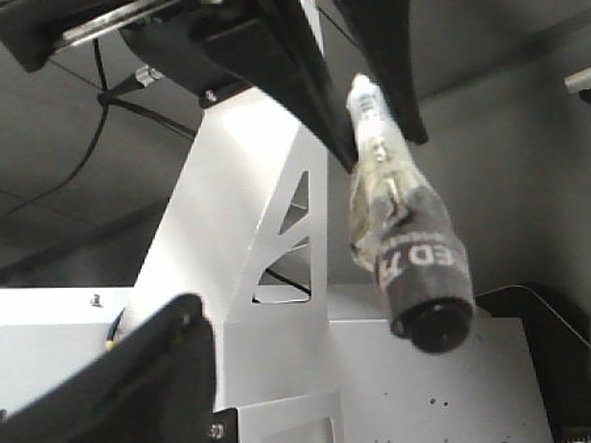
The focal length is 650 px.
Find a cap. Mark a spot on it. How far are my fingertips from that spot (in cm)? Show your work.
Where the fingertips would meet: pixel (410, 336), depth: about 11.7 cm
Cap: pixel (434, 325), depth: about 12.7 cm
Forward = object depth - fingertip depth = 12.7 - 11.7 = 1.0 cm
Right of the fingertips: about 0.5 cm
Down from the fingertips: about 0.1 cm
Total distance = sqrt(forward^2 + right^2 + down^2) = sqrt(1.0^2 + 0.5^2 + 0.1^2) = 1.1 cm
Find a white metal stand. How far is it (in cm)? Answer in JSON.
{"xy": [281, 239], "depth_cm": 52.3}
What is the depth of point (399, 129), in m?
0.209
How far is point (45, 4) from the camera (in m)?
0.181
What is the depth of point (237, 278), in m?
0.520
